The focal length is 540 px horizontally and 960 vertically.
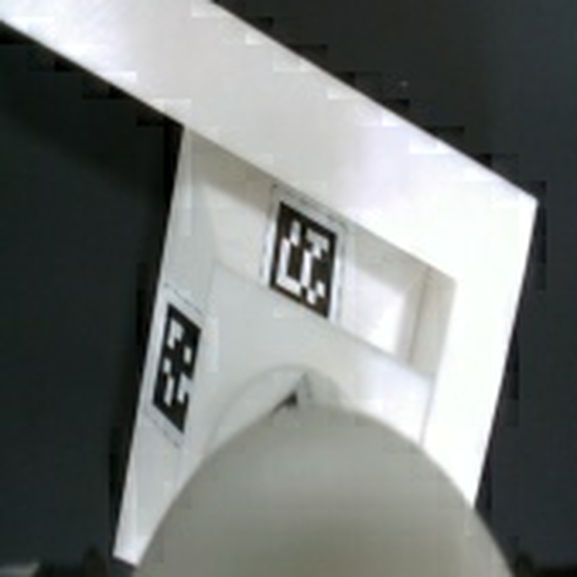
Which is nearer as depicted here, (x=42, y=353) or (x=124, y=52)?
(x=124, y=52)

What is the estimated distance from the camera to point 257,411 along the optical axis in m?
0.128

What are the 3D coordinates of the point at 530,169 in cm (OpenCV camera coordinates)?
(8.7, -2.4, 19.7)

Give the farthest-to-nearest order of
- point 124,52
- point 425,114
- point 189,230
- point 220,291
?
1. point 425,114
2. point 189,230
3. point 124,52
4. point 220,291

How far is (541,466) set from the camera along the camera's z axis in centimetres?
20.8

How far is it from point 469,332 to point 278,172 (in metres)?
0.066

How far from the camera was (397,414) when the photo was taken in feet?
0.435

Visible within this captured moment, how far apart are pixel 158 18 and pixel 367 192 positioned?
65 millimetres

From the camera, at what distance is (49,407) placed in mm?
186

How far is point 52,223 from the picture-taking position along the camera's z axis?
18.0cm

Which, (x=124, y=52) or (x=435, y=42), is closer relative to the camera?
(x=124, y=52)

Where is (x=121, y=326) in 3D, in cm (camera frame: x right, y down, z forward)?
(-5.8, 0.7, 18.6)

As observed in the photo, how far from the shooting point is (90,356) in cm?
18.6

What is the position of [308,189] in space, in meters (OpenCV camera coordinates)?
(0.006, -0.016, 0.159)

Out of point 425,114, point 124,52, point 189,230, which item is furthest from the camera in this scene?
point 425,114

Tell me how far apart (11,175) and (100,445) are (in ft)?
0.193

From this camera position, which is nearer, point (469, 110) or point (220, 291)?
point (220, 291)

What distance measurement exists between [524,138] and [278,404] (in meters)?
0.119

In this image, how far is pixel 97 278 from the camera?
0.602 feet

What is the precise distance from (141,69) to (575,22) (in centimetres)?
14.9

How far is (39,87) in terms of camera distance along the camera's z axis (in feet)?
0.577

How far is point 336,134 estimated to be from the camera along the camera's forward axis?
157 mm
